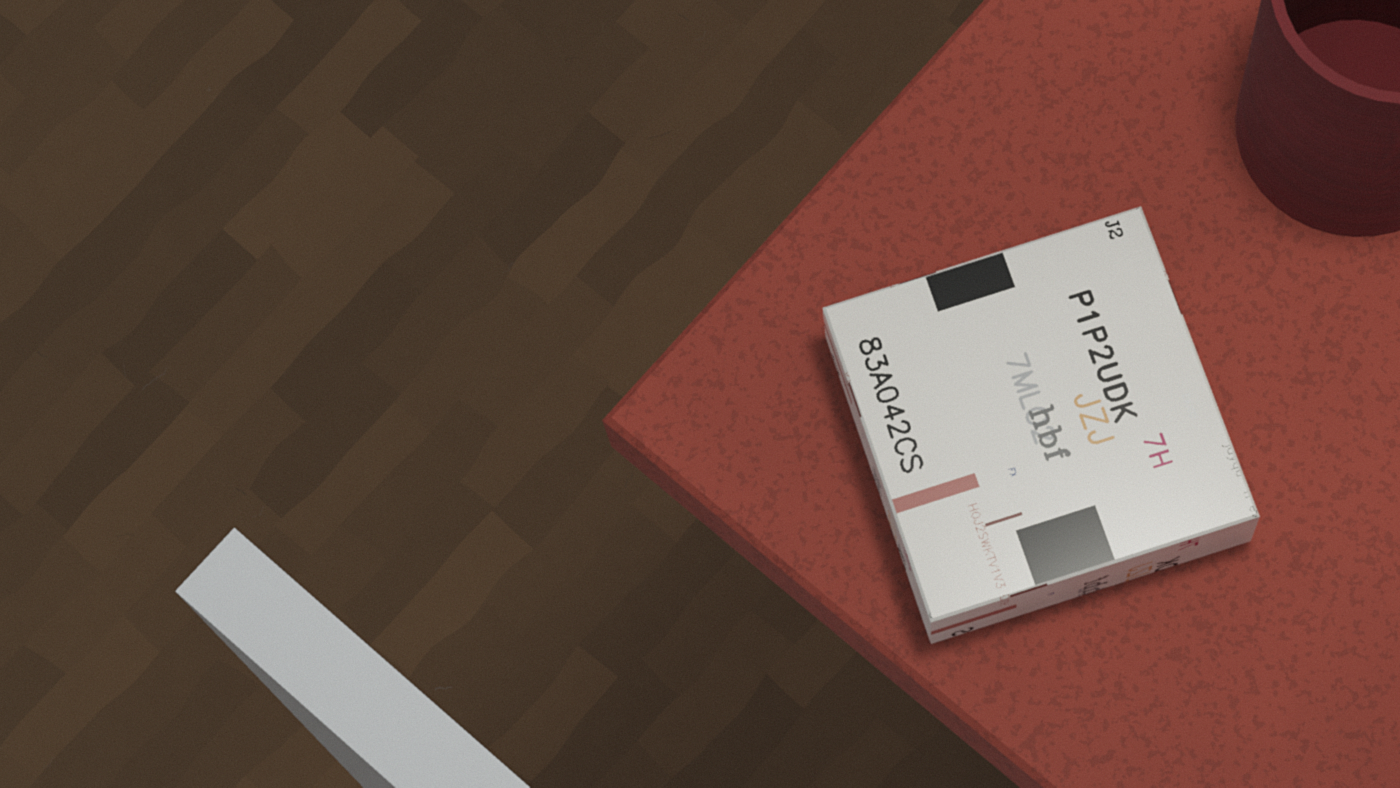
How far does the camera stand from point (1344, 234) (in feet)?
2.89

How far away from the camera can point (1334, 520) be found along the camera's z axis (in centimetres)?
85.9

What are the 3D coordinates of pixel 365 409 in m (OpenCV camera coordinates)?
(-0.168, 0.008, 1.589)

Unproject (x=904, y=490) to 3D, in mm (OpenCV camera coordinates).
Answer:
(55, 26, 843)

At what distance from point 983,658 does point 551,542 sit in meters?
0.72

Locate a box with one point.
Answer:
(1038,424)

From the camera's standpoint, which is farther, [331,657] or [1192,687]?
[1192,687]

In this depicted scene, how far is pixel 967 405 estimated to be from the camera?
2.784 ft

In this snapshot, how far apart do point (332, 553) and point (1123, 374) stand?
0.78 m

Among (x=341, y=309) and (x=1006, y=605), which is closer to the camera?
(x=1006, y=605)

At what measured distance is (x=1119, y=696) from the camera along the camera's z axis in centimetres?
84.9

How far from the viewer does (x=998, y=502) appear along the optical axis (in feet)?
2.75

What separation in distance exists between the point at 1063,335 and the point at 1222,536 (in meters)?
0.07

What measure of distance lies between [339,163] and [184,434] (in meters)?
0.16

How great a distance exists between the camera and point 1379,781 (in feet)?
2.75

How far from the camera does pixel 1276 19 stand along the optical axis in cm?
80.1

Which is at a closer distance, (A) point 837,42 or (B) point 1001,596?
(B) point 1001,596

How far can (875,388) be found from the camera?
33.53 inches
